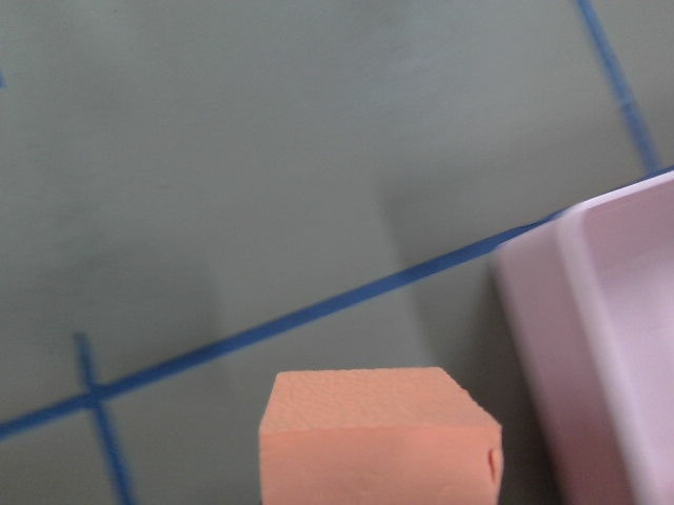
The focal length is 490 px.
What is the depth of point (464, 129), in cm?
33.1
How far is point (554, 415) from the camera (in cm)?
30.2
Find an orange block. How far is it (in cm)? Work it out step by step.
Position in the image: (387, 436)
Opposite edges: (259, 436), (500, 436)
Size in pixels = 500 - 259 = 241 px
Actual size ≈ 5.5 cm
Depth = focal length · actual size / size in pixels = 490 · 5.5 / 241 = 11.2 cm
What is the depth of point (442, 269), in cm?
31.9
